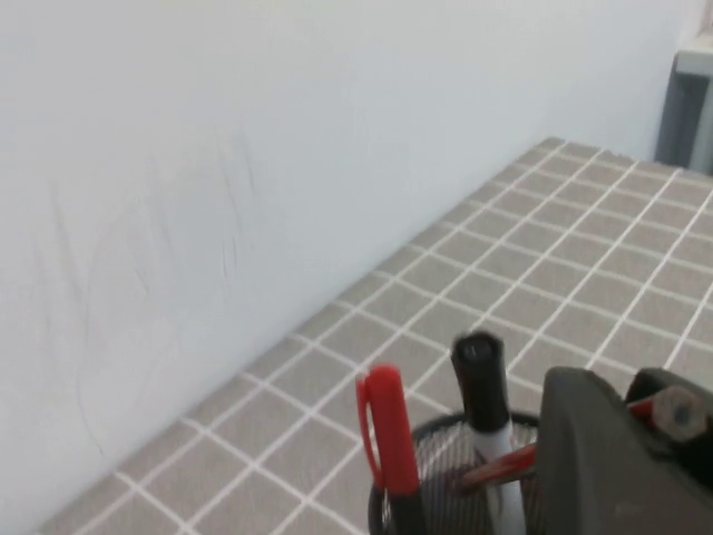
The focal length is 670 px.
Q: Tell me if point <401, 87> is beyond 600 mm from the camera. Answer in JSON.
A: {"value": false}
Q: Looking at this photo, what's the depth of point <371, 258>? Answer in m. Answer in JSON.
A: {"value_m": 0.516}
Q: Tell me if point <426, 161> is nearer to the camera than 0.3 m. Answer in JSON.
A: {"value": false}
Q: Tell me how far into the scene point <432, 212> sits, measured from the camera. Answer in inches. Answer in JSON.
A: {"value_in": 22.4}
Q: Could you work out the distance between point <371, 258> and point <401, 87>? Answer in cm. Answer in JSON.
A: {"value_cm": 12.7}
